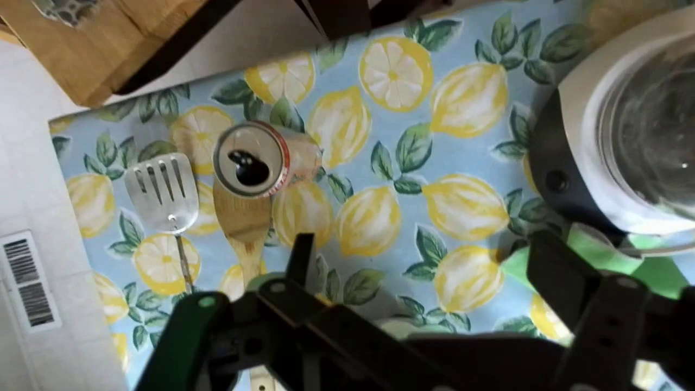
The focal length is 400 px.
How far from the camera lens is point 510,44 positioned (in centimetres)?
40.5

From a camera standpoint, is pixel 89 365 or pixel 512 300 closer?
pixel 512 300

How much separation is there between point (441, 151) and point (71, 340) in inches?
59.86

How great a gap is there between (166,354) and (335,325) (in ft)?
0.123

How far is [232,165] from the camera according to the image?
0.956ft

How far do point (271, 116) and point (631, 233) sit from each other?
38.6 centimetres

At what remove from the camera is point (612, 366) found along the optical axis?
0.076 m

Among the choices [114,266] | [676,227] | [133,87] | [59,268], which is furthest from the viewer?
[59,268]

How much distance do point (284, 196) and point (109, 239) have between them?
220mm

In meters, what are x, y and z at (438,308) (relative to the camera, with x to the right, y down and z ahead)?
(0.099, 0.123, 0.444)

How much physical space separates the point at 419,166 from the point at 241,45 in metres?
0.949

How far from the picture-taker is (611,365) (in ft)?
0.250

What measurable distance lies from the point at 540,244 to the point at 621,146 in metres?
0.267

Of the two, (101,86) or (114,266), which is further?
(114,266)

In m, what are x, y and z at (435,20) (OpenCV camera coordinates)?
(0.088, -0.183, 0.410)

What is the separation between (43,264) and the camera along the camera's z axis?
135.4 cm

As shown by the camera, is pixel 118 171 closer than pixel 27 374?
Yes

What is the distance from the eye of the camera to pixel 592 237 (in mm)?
372

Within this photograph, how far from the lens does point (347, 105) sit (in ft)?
1.405

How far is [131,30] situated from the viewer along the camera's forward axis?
0.375m

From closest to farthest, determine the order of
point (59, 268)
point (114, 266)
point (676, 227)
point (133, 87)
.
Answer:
point (676, 227) → point (133, 87) → point (114, 266) → point (59, 268)

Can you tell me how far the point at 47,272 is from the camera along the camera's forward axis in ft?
4.445

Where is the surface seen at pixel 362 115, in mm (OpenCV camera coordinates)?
(13, -89, 428)
